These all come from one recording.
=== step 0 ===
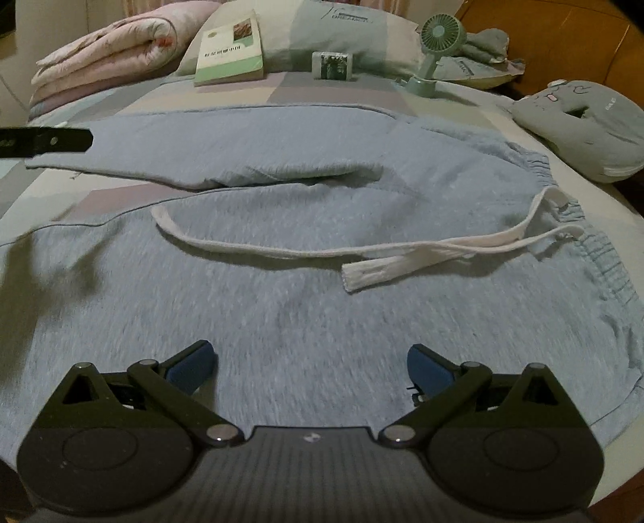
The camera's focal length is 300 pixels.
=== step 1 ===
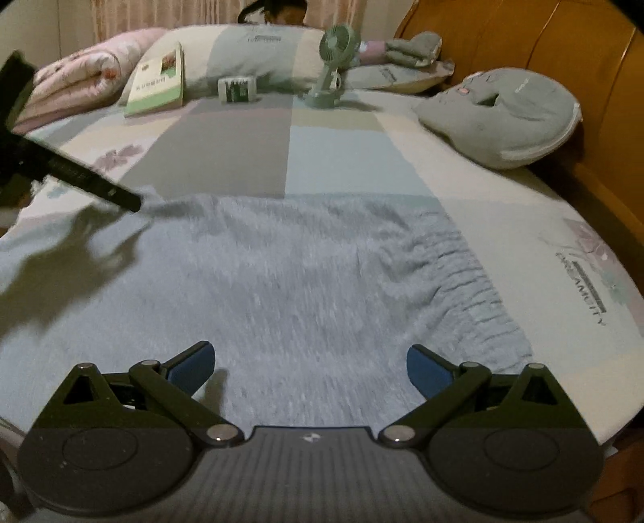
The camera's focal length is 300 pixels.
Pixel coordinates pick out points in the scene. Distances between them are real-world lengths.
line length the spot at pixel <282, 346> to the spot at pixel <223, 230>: 12.3 cm.
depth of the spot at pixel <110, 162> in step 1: 40.2 cm.
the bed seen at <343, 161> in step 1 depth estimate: 38.2 cm.
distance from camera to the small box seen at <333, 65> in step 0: 52.6 cm.
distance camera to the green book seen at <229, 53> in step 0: 57.0 cm.
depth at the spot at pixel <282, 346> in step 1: 17.1 cm.
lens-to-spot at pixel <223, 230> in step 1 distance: 24.3 cm.
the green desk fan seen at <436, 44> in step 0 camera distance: 44.0 cm.
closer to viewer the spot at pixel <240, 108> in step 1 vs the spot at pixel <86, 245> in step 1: The spot at pixel <86, 245> in step 1.
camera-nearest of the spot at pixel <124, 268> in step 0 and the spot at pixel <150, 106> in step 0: The spot at pixel <124, 268> in step 0.
